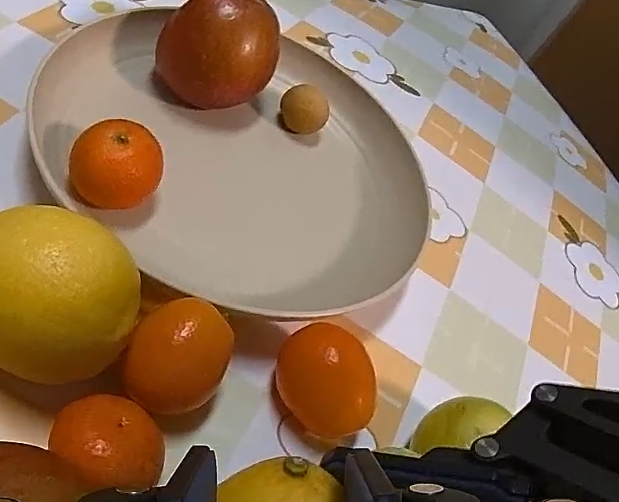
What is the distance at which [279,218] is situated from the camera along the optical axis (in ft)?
0.953

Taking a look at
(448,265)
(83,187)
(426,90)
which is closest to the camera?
(83,187)

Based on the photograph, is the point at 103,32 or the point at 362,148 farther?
the point at 362,148

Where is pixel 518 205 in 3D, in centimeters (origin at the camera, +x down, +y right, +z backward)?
(-3.2, 14.1, -40.5)

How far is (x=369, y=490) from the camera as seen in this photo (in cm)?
11.7

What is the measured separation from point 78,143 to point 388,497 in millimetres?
181

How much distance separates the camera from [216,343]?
0.203m

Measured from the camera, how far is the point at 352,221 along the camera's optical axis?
0.311m

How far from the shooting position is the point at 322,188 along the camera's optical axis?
316mm

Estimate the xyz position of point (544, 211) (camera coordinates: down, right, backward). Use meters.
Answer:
(-0.030, 0.165, -0.418)

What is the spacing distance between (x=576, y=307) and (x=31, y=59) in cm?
34.7

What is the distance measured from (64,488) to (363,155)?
251 millimetres

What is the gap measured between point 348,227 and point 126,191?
115 mm

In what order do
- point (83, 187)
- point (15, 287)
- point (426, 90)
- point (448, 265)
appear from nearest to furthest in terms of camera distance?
point (15, 287)
point (83, 187)
point (448, 265)
point (426, 90)

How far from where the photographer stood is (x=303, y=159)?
0.323m

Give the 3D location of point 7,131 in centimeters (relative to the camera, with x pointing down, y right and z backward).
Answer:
(-5.6, -13.4, -25.4)

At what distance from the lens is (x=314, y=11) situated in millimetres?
446

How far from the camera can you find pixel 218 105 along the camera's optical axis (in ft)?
0.995

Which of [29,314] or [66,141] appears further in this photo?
[66,141]

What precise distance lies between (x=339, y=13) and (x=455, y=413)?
34.3 centimetres

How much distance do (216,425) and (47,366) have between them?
2.76 inches

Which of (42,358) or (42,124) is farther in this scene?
(42,124)

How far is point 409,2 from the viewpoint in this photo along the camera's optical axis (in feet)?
1.820
